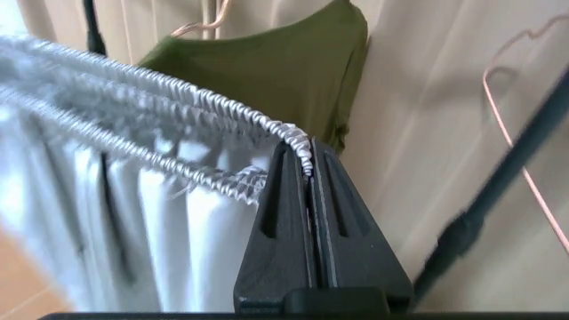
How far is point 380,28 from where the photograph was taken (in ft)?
1.407

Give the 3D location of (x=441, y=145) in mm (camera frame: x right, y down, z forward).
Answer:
(260, -27, 478)

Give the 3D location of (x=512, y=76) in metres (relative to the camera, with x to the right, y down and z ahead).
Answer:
(0.307, -0.116, 0.386)

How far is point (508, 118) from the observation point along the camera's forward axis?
41.6cm

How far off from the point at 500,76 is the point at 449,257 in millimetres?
258

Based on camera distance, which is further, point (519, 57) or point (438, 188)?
point (438, 188)

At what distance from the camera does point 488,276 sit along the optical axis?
55.6 centimetres

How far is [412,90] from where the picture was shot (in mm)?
453

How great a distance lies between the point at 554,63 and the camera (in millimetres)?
362

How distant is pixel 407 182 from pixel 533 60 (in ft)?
0.852

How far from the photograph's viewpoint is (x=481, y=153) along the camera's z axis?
456 millimetres

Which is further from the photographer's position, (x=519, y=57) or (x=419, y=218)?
(x=419, y=218)

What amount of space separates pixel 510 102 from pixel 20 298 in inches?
53.25

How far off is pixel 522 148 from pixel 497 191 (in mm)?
46

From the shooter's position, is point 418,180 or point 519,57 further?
point 418,180

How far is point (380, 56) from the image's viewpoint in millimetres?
451

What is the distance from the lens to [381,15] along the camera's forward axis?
41.9 cm

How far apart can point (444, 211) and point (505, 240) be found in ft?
0.345

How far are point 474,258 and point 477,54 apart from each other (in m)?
0.385

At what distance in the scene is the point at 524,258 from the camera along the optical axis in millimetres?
500

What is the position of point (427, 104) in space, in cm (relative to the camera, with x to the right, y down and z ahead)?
(22.4, -9.0, 45.3)
